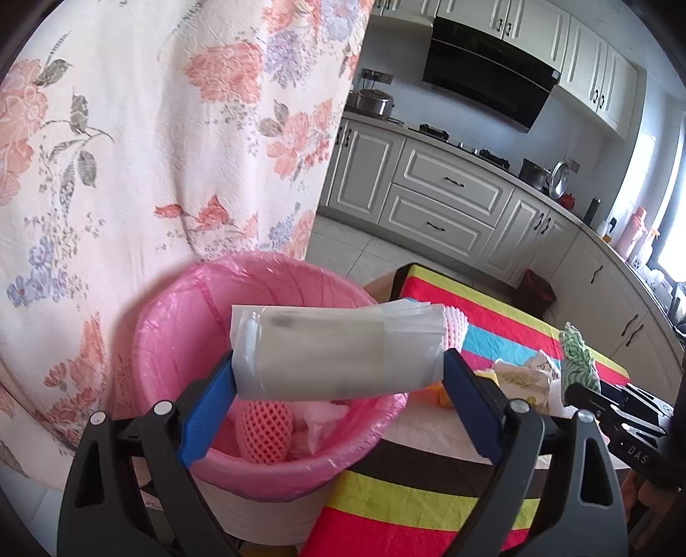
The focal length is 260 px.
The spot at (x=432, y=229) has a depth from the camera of 166 centimeters.
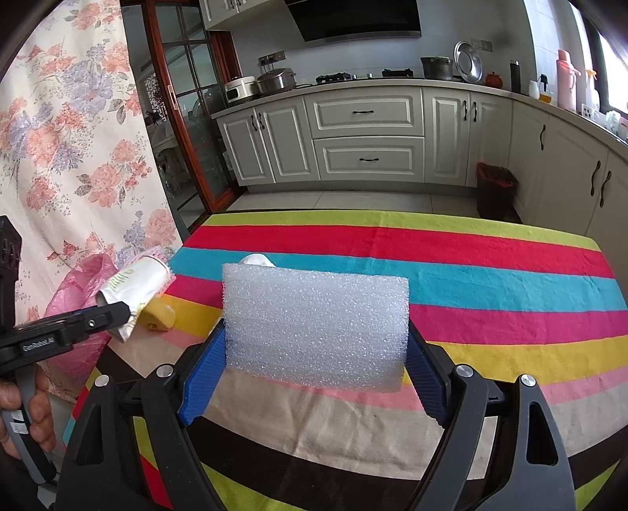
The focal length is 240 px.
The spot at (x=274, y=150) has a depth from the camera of 165 centimeters.
